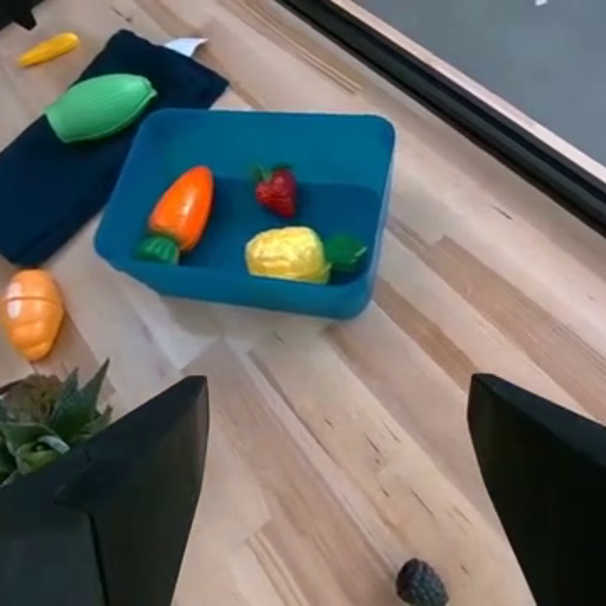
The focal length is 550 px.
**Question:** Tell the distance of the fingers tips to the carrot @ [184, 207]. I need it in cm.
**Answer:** roughly 31.5 centimeters

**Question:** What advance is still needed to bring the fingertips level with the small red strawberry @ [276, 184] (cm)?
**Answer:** roughly 30.3 centimeters

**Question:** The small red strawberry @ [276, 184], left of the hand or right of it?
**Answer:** left

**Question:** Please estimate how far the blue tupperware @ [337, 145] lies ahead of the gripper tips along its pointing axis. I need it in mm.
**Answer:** roughly 301 millimeters

